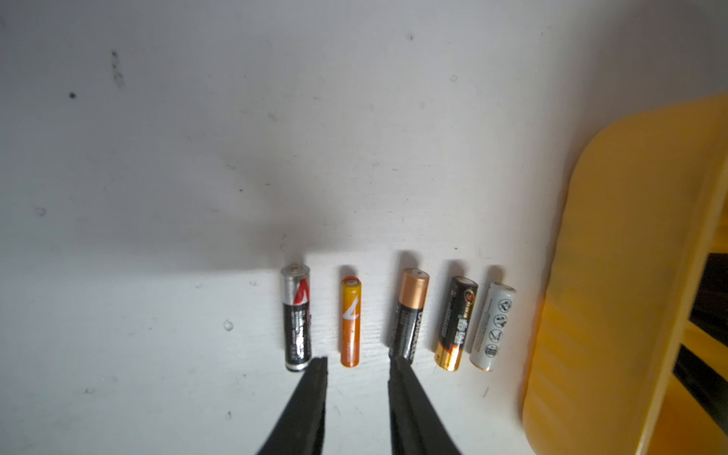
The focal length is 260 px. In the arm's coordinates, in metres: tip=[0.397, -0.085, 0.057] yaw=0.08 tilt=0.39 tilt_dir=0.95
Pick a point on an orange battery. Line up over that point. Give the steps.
Orange battery: pixel (350, 283)
Going straight down, the gripper lands at: (343, 318)
Error right in the image: about 0.004 m
Error up in the image: about 0.017 m
Image right, in the arm's axes = (cos(yaw), sin(yaw)) = (cos(0.08), sin(0.08)) = (0.997, 0.080)
Image up, in the arm's axes = (-sin(yaw), cos(yaw)) = (-0.080, 0.997)
Move = error right * image right + error up * image up = 0.004 * (0.997, 0.080) + 0.017 * (-0.080, 0.997) = (0.003, 0.017) m
Goal = tip + move = (0.397, -0.085) + (0.003, 0.017) = (0.400, -0.068) m
Distance to move = sqrt(0.003^2 + 0.017^2) = 0.017 m
Lined up before moving (within 0.02 m)? 0.017 < 0.02, so yes
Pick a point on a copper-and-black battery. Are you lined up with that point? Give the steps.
Copper-and-black battery: pixel (463, 288)
Going straight down, the gripper lands at: (343, 318)
Error right in the image: about 0.066 m
Error up in the image: about 0.010 m
Image right, in the arm's axes = (cos(yaw), sin(yaw)) = (cos(0.08), sin(0.08)) = (0.997, 0.080)
Image up, in the arm's axes = (-sin(yaw), cos(yaw)) = (-0.080, 0.997)
Move = error right * image right + error up * image up = 0.066 * (0.997, 0.080) + 0.010 * (-0.080, 0.997) = (0.065, 0.015) m
Goal = tip + move = (0.397, -0.085) + (0.065, 0.015) = (0.462, -0.070) m
Distance to move = sqrt(0.065^2 + 0.015^2) = 0.067 m
Lined up (within 0.02 m)? 0.067 >= 0.02, so no
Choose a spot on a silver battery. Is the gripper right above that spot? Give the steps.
Silver battery: pixel (499, 299)
Going straight down, the gripper lands at: (343, 318)
Error right in the image: about 0.090 m
Error up in the image: about 0.001 m
Image right, in the arm's axes = (cos(yaw), sin(yaw)) = (cos(0.08), sin(0.08)) = (0.997, 0.080)
Image up, in the arm's axes = (-sin(yaw), cos(yaw)) = (-0.080, 0.997)
Move = error right * image right + error up * image up = 0.090 * (0.997, 0.080) + 0.001 * (-0.080, 0.997) = (0.090, 0.008) m
Goal = tip + move = (0.397, -0.085) + (0.090, 0.008) = (0.487, -0.077) m
Distance to move = sqrt(0.090^2 + 0.008^2) = 0.090 m
Lined up (within 0.02 m)? 0.090 >= 0.02, so no
